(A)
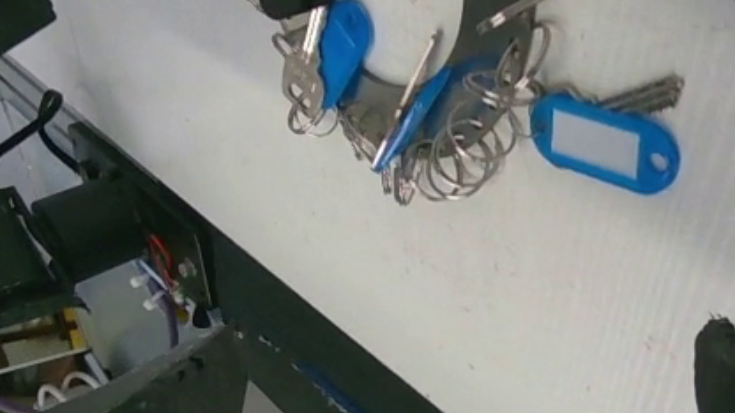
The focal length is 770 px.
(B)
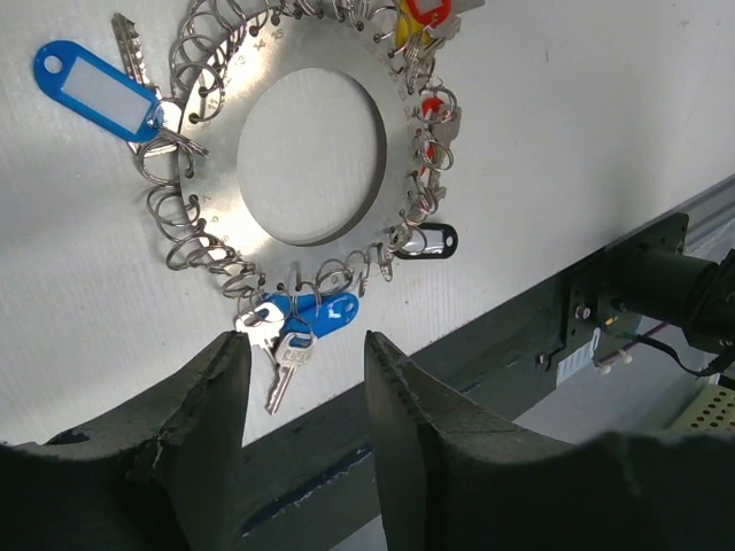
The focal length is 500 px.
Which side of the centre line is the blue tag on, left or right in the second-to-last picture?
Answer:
right
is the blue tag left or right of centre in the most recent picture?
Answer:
left
